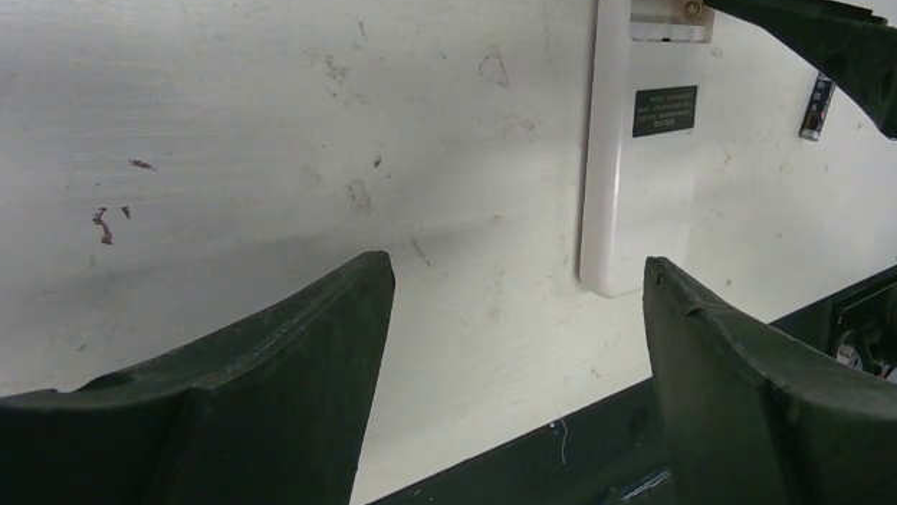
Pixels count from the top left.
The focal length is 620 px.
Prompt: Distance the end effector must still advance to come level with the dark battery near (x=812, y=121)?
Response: About 6.6 inches along the axis.

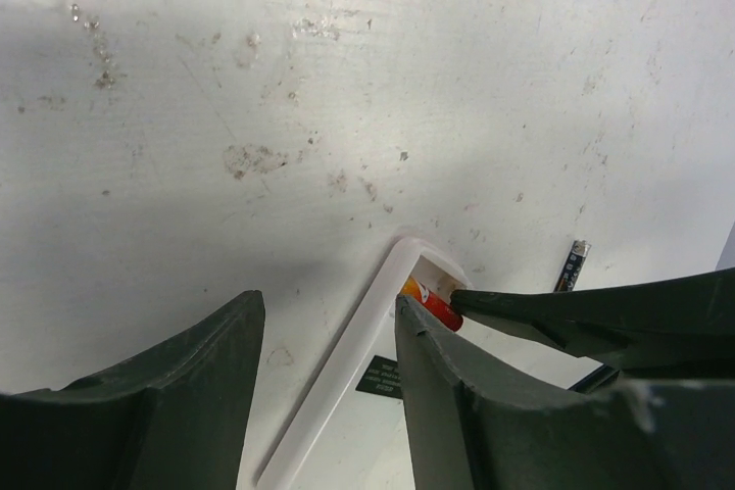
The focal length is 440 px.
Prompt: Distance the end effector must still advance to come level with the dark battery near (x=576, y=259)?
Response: About 4.1 inches along the axis.

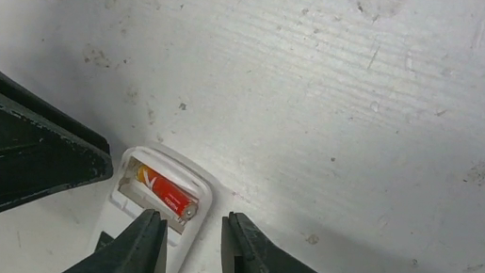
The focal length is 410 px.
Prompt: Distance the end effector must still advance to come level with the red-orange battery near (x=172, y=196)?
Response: About 1.5 inches along the axis.

